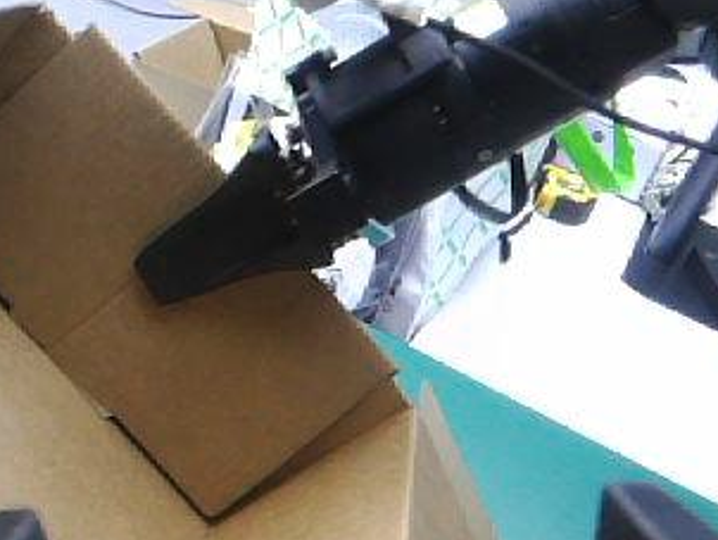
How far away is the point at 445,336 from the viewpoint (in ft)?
3.43

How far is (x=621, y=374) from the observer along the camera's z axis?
1085 millimetres

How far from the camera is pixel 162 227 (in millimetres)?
470

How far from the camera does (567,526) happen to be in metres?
0.81

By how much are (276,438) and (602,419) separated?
57.8cm

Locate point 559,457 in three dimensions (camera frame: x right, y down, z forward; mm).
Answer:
(145, 137, 860)

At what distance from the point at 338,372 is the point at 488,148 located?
0.11 meters

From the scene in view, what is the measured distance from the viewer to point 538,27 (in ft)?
1.47

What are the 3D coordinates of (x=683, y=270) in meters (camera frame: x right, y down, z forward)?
(0.350, 0.000, 1.289)

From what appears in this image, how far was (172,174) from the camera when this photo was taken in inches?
18.27

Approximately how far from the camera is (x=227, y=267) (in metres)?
0.46

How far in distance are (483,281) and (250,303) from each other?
0.69 metres

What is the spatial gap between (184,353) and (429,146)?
0.13 metres

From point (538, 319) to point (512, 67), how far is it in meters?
0.70

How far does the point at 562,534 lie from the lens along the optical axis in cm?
79.7

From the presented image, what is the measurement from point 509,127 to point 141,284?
0.527ft

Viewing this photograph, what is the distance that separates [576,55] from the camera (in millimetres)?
448

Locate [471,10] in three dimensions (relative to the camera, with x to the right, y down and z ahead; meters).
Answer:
(0.043, -0.100, 0.454)
